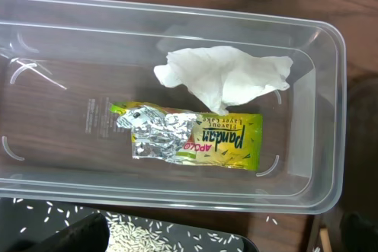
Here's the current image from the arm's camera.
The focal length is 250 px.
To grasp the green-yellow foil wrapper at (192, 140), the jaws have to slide left.
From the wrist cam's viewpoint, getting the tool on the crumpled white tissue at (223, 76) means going up.
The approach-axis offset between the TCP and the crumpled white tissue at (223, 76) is 13.7 cm.
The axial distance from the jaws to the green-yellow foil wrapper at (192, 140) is 14.3 cm.
